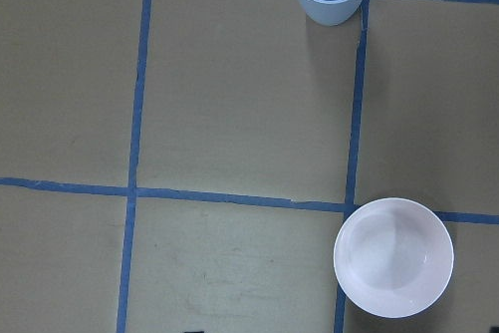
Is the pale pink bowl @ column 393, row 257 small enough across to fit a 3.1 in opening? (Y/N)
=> N
